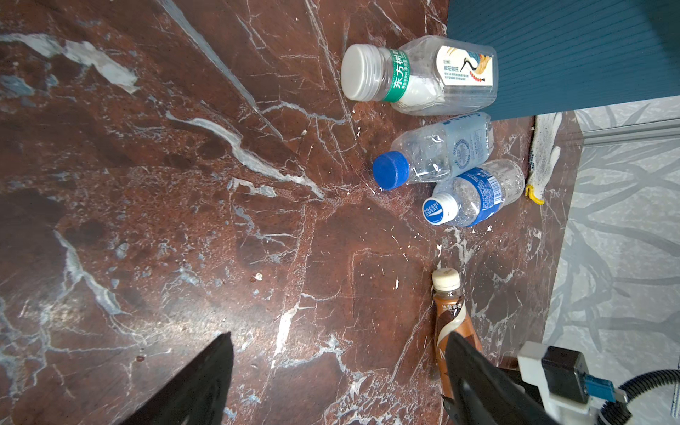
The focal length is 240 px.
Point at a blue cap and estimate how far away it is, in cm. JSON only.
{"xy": [390, 167], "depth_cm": 21.3}
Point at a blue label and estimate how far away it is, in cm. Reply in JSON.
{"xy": [478, 176], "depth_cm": 26.9}
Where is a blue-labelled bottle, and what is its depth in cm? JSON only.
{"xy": [440, 149], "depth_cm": 22.6}
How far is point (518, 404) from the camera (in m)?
0.061
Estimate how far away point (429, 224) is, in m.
0.311
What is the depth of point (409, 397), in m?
0.314
